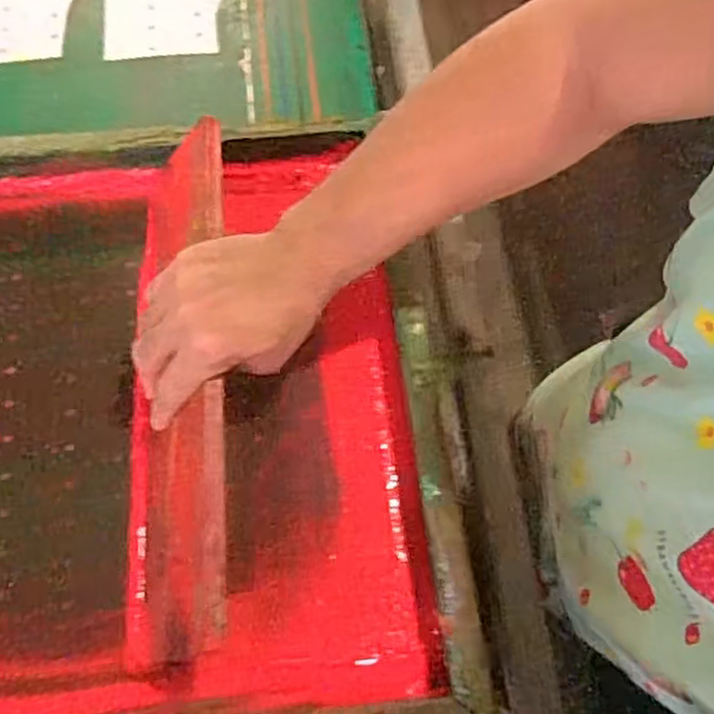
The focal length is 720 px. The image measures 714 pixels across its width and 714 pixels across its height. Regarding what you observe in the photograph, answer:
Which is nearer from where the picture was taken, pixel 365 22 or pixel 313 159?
pixel 313 159

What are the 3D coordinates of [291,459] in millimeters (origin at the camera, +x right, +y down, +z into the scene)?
(-49, 81, 568)

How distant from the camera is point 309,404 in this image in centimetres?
58.6

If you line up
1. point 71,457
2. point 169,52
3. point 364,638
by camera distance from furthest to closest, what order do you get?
1. point 169,52
2. point 71,457
3. point 364,638

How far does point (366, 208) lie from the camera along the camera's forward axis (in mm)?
464

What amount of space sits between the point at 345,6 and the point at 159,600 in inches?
24.67

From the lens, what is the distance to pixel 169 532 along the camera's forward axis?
49.4cm

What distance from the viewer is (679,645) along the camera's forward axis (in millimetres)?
352

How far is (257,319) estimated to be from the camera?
0.477 meters

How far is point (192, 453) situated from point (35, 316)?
0.236 meters

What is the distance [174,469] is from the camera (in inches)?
19.80

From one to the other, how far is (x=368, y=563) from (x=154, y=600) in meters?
0.150

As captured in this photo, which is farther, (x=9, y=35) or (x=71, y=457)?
(x=9, y=35)

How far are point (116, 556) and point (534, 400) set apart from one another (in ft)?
1.411

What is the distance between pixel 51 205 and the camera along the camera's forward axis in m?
0.663

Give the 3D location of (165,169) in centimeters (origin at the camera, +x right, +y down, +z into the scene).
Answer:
(-16.6, -16.5, 64.6)

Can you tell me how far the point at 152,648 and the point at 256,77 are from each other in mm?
537

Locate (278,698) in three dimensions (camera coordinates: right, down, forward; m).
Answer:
(-0.052, 0.233, 0.493)

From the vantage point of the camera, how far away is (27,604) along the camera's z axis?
0.535 meters

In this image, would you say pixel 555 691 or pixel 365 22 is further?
pixel 365 22

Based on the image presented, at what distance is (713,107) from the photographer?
353 mm

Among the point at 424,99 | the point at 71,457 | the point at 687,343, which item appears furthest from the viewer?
the point at 71,457

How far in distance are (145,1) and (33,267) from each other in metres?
0.326
